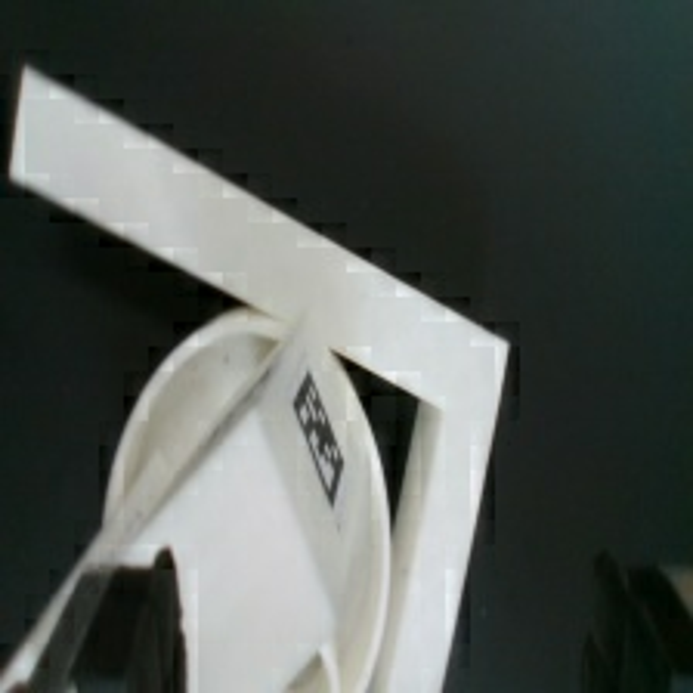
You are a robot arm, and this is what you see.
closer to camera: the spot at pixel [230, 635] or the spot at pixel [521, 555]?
the spot at pixel [230, 635]
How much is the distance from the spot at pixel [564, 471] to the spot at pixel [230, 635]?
163 mm
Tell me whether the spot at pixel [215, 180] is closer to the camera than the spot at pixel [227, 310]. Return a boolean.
true
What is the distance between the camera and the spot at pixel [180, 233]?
163 mm
